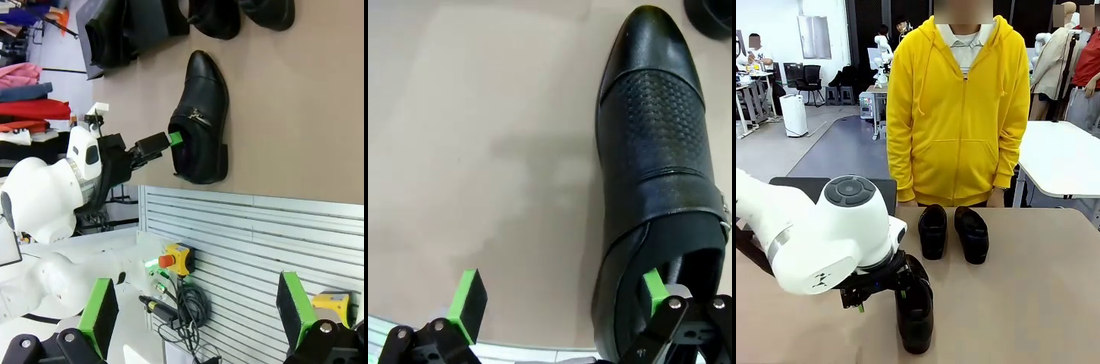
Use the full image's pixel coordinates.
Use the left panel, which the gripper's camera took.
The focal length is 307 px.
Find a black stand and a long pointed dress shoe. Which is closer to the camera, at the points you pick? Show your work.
Black stand: at (153, 20), depth ≈ 61.3 cm
Long pointed dress shoe: at (199, 120), depth ≈ 53.9 cm
Compare the depths: 53.9 < 61.3
Closer to the camera: long pointed dress shoe
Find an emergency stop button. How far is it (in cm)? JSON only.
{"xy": [169, 261], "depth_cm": 87.8}
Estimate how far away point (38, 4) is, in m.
3.638
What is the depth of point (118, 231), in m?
1.359
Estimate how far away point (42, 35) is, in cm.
479.1
